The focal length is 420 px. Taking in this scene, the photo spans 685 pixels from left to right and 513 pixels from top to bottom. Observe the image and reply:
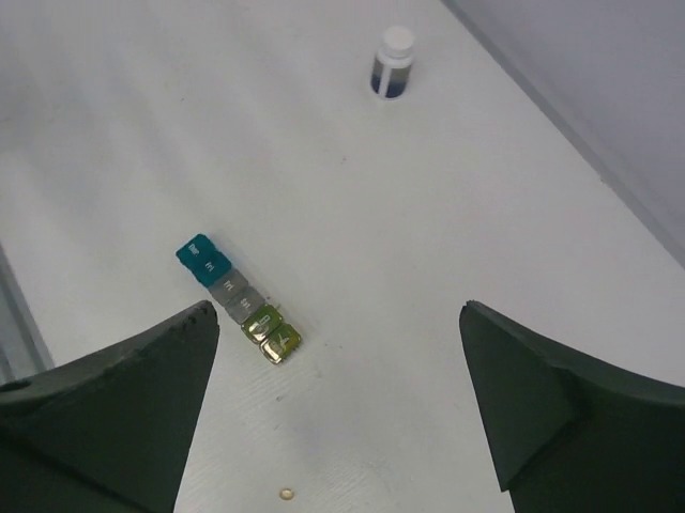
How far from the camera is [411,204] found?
53.6 cm

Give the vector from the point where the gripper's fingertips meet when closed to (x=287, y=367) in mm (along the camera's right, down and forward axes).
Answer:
(-62, 102, 313)

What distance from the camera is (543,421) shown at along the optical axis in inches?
3.53

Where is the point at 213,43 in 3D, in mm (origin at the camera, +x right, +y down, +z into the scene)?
(-189, -314, 599)

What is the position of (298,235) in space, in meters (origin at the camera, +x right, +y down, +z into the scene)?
(-0.057, -0.029, 0.512)

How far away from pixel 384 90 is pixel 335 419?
429mm

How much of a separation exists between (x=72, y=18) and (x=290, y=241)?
47.1 cm

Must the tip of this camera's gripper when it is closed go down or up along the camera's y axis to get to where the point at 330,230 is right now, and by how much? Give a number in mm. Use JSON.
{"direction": "up", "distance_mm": 54}

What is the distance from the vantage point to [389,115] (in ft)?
1.895

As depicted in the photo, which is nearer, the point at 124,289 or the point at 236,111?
the point at 124,289

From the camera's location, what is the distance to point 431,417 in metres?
0.455

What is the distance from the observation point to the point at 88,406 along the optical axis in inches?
2.87

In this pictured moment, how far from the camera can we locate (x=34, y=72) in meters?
0.563

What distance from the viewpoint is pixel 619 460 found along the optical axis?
65 mm

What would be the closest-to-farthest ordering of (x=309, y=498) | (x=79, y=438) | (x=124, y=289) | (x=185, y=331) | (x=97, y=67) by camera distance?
(x=79, y=438), (x=185, y=331), (x=309, y=498), (x=124, y=289), (x=97, y=67)

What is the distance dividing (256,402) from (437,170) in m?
0.365

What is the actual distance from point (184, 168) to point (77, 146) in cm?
14.2

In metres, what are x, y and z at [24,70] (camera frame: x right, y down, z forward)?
(-0.437, -0.259, 0.564)

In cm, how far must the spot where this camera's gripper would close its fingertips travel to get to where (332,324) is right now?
33.6

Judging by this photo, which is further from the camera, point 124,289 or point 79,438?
point 124,289

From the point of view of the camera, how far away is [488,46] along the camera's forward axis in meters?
0.633

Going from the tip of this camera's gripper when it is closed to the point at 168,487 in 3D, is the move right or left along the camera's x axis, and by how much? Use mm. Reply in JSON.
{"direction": "left", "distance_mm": 44}

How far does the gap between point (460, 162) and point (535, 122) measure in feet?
0.448

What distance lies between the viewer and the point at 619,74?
1.653 feet

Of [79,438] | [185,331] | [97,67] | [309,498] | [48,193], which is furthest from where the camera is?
[97,67]

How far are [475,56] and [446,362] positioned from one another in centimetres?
45.7
